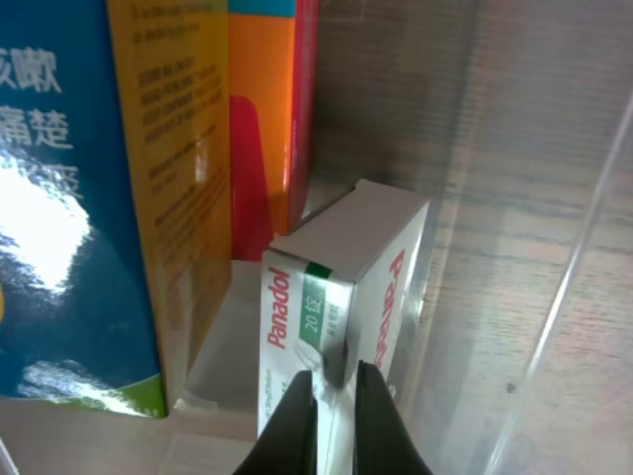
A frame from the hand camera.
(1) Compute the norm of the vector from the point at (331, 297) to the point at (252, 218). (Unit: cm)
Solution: 2.5
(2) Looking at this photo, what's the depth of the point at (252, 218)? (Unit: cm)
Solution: 9.6
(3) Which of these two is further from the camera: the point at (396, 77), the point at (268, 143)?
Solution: point at (396, 77)
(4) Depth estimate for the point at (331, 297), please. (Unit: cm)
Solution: 8.8
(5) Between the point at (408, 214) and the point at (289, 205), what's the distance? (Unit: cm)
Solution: 3.4
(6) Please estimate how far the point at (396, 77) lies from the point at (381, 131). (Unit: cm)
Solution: 1.6
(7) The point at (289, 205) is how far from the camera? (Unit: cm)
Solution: 9.6
